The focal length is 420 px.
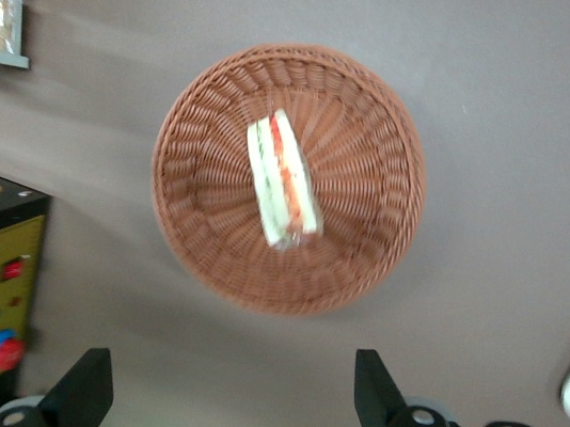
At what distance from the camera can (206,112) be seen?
46.0 centimetres

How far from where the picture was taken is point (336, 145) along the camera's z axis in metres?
0.468

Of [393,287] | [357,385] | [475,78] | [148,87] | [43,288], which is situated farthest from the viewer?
[43,288]

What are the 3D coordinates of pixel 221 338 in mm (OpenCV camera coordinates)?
(-86, 170, 553)

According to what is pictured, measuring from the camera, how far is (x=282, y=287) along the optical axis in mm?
499

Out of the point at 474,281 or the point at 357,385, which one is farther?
the point at 474,281

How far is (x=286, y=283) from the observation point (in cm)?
50.1

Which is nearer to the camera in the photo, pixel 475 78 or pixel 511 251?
pixel 475 78

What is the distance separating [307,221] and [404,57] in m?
0.218

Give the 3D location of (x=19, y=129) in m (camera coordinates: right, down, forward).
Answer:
(-0.336, -0.106, 0.509)

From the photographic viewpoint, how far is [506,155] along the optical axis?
468mm

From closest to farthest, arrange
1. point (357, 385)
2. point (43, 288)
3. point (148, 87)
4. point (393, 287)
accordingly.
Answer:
point (357, 385) → point (148, 87) → point (393, 287) → point (43, 288)

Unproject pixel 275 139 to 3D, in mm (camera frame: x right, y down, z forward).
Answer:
(-10, -76, 429)

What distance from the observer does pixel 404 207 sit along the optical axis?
1.461ft

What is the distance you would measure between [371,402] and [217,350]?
0.470m

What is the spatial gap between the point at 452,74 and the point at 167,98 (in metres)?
0.320

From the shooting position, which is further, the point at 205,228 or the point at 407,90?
the point at 205,228

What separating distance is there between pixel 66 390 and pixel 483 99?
1.551 ft

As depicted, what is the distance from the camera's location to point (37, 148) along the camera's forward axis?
20.21 inches

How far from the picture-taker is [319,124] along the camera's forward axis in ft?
1.525

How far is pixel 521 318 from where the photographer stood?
51.0 centimetres

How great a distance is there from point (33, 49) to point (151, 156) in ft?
0.613

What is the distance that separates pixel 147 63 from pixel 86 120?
0.105m
